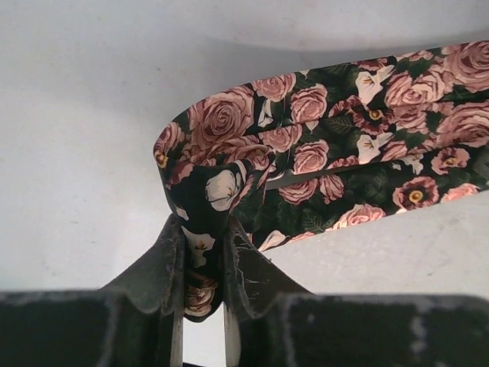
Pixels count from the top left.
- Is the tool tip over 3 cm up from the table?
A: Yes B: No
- A
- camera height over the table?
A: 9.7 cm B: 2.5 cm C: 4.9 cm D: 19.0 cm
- D
